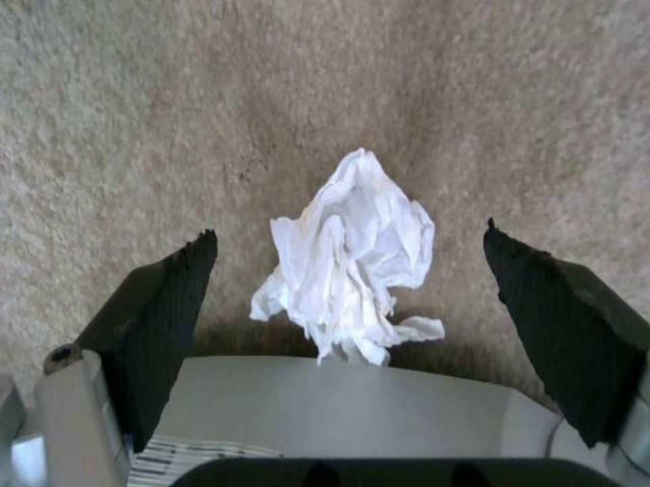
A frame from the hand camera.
Relative to the camera, is point [149, 285] farther off than point [471, 406]? nope
Depth check: is the white crumpled tissue at [353, 260] in front of point [483, 66] from the camera's point of view? nope
How far back from the lens is point [580, 30]? Measure in inches. Roughly is fine. 4 inches
Let me check the distance from point [340, 189] to the white crumpled tissue at [353, 260]. Measure in inches. Roughly is fine. 1 inch
Is point [339, 218] out past 8 inches from the camera? nope
How far from the camera would you say point [340, 189] is? Measure in inches. Roughly is fine. 5 inches
distance from camera to point [293, 32]? Measure in inches. Roughly is fine. 5 inches
